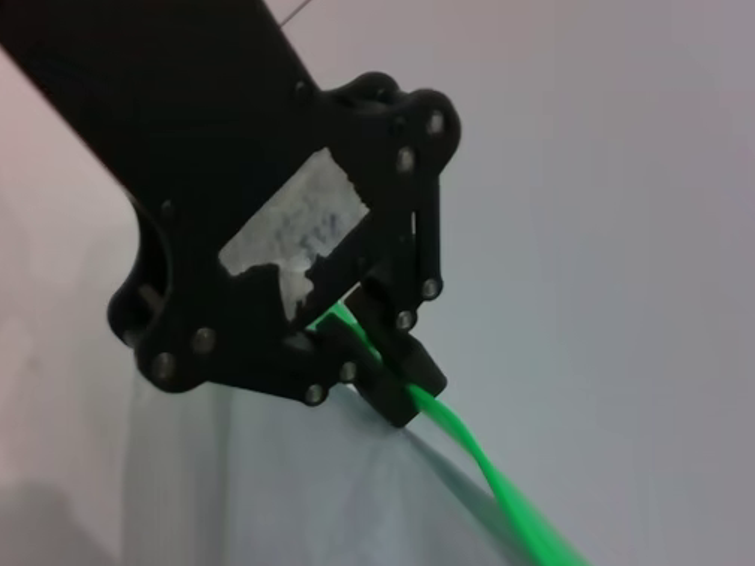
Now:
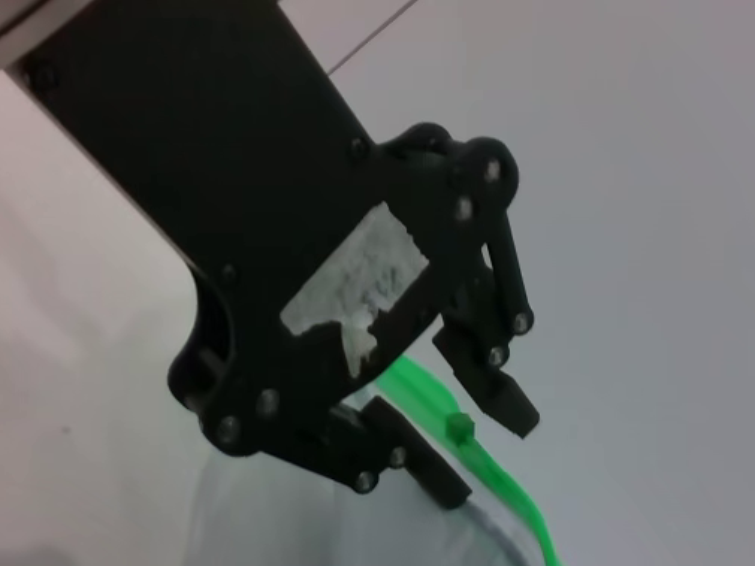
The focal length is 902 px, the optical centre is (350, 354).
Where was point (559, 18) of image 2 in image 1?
out of view
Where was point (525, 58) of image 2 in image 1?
out of view
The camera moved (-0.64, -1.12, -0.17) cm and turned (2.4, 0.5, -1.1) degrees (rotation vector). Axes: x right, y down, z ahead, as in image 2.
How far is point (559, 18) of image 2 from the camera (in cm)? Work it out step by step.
In image 1: out of view, so can't triangulate
Estimated depth ≈ 49.3 cm
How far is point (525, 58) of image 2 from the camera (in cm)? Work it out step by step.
In image 1: out of view, so can't triangulate
Estimated depth ≈ 50.5 cm
